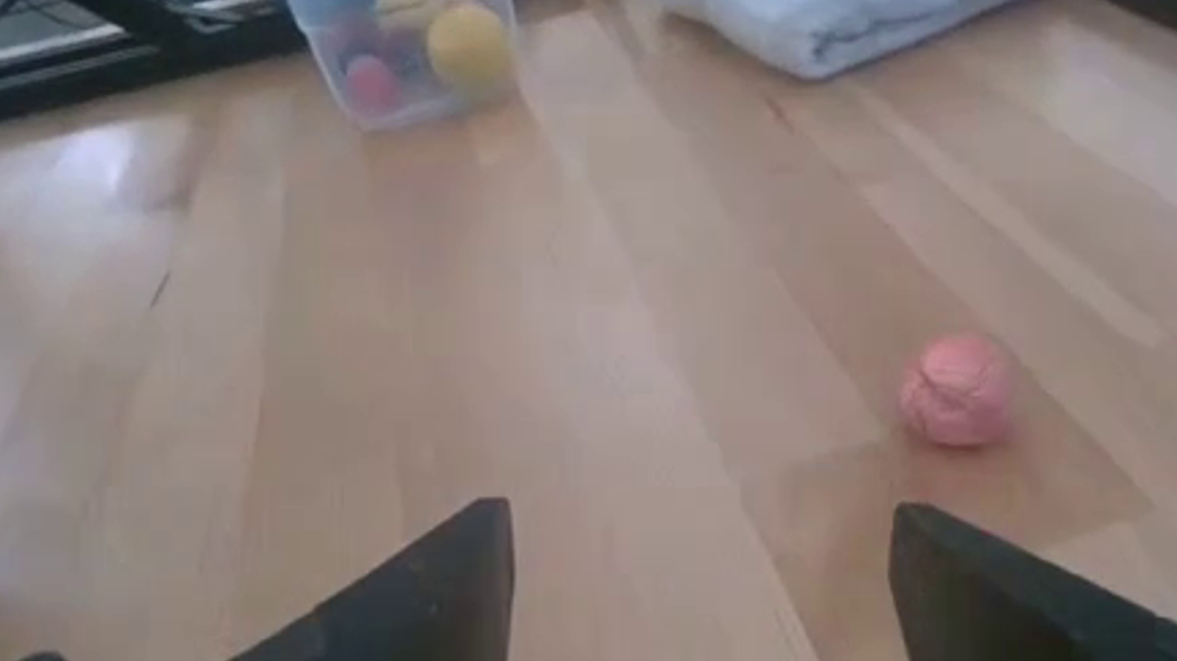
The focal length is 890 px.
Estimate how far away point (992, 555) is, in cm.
8.7
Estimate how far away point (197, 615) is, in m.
0.239
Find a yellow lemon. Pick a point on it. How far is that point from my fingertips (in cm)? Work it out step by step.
Where the fingertips would meet: pixel (722, 557), depth ≈ 10.9 cm
Yellow lemon: pixel (471, 53), depth ≈ 44.8 cm
Forward = object depth - fingertip depth = 44.8 - 10.9 = 33.9 cm
Right of the fingertips ≈ -9.4 cm
Down from the fingertips ≈ -19.6 cm
Straight-line distance = √(forward² + right² + down²) = √(33.9² + (-9.4)² + (-19.6)²) = 40.3 cm
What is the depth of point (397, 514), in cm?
25.6
